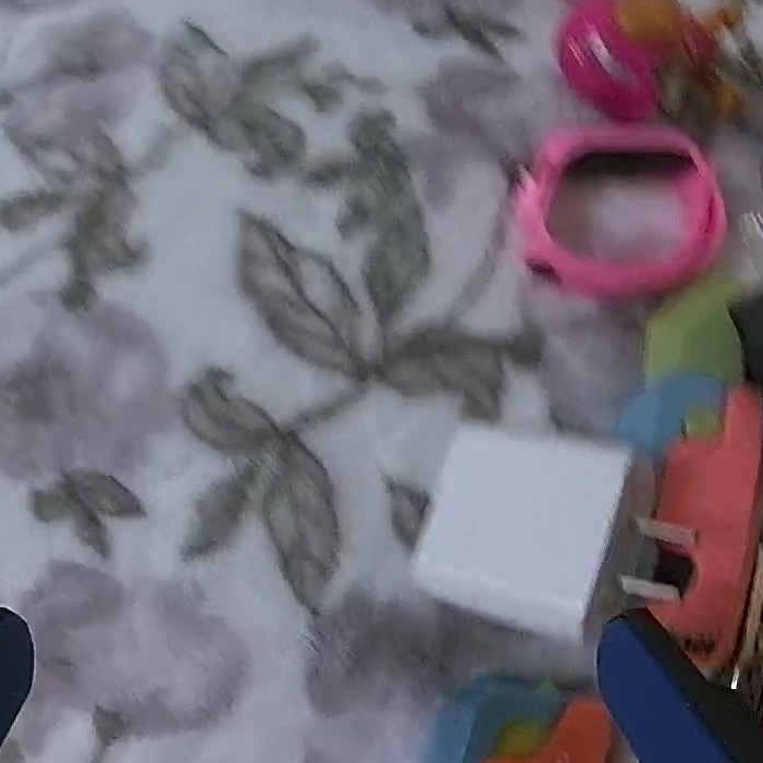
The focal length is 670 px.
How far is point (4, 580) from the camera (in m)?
0.178
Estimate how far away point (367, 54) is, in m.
0.198
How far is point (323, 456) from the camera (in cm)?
17.2
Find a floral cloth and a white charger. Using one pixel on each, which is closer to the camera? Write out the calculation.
Floral cloth: pixel (54, 285), depth: about 19.5 cm
White charger: pixel (517, 536), depth: about 13.1 cm
Comparison: 13.1 < 19.5
Answer: white charger
